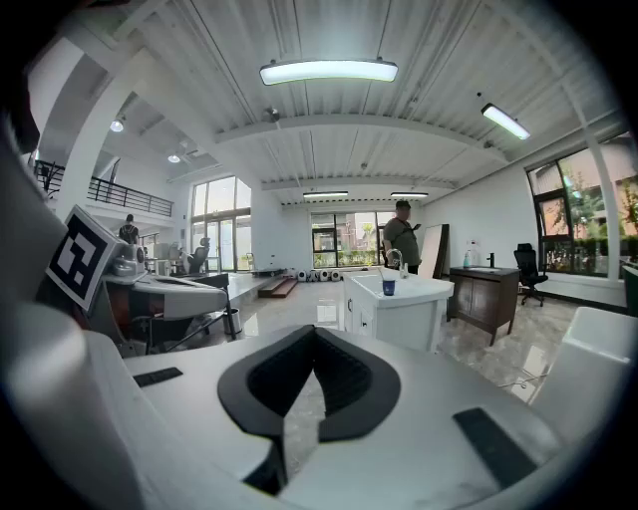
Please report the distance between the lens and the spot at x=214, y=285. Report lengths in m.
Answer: 1.311 m.
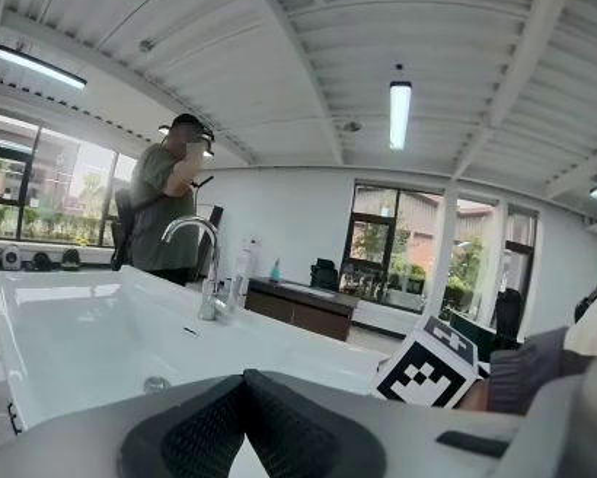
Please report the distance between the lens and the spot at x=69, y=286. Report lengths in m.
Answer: 0.410 m.
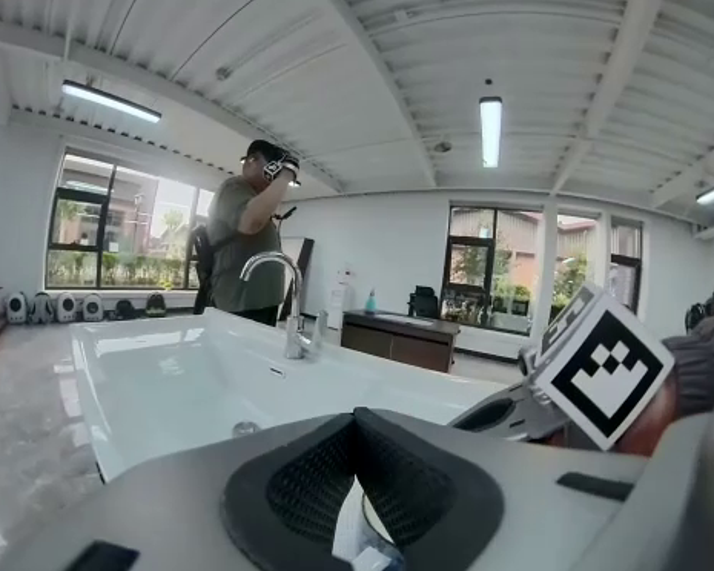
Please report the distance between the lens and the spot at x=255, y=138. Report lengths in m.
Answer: 2.528 m.
